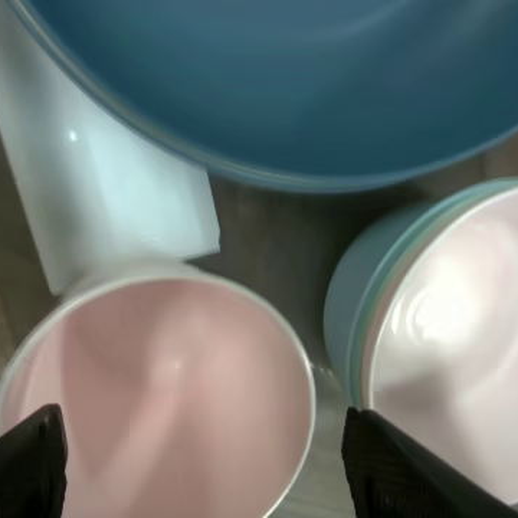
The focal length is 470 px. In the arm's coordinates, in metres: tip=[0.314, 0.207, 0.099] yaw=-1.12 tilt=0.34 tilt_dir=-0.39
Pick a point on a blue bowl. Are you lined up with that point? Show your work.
Blue bowl: at (318, 95)
Spot straight below the gripper: (159, 303)
Gap right in the image ≈ 0.064 m
Gap up in the image ≈ 0.078 m
Image right, in the arm's axes = (cos(yaw), sin(yaw)) = (cos(-1.12), sin(-1.12)) = (0.436, -0.900)
Image up, in the arm's axes = (-sin(yaw), cos(yaw)) = (0.900, 0.436)
Move = gap right · image right + gap up · image up = 0.064 · (0.436, -0.900) + 0.078 · (0.900, 0.436) = (0.098, -0.024) m
New position = tip + move = (0.314, 0.207) + (0.098, -0.024) = (0.412, 0.183) m
Length of the move = √(0.098² + (-0.024)²) = 0.101 m
Lined up (within 0.02 m)? 0.101 ≥ 0.02, so no
